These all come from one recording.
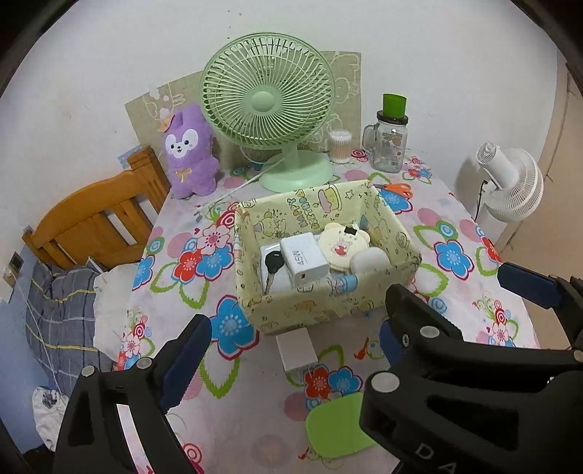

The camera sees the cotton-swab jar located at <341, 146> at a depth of 18.8 in.
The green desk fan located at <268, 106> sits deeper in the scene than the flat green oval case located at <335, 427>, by 3.3 in.
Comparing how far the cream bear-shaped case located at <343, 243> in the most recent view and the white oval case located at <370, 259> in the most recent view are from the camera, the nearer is the white oval case.
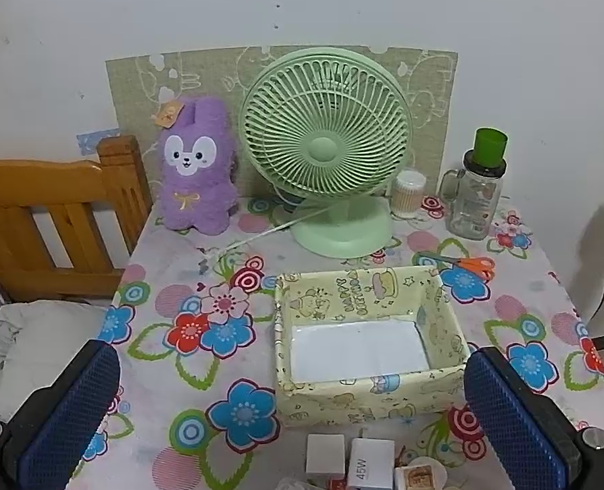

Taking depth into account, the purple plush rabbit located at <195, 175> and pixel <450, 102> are 18.0 in apart.
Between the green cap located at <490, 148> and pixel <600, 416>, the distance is 16.6 in.
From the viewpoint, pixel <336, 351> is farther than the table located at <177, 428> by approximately 3.0 in.
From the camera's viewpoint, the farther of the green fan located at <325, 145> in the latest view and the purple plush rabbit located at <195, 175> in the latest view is the purple plush rabbit.
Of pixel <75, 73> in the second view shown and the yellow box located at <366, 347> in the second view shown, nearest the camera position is the yellow box located at <366, 347> in the second view shown.
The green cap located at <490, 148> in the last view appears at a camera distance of 22.7 in.
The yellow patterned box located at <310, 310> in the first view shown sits 9.1 in from the camera.
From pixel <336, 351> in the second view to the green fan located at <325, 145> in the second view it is 9.9 in.
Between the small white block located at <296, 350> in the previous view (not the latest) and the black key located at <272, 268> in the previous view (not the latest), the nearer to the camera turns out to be the small white block.
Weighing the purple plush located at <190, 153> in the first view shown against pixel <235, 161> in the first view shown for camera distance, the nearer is the purple plush located at <190, 153> in the first view shown.
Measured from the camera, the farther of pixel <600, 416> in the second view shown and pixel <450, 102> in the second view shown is pixel <450, 102> in the second view shown.
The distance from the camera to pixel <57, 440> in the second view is 2.9 in.
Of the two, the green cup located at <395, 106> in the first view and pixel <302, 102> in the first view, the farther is the green cup located at <395, 106> in the first view.
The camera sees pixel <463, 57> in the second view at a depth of 24.2 in.
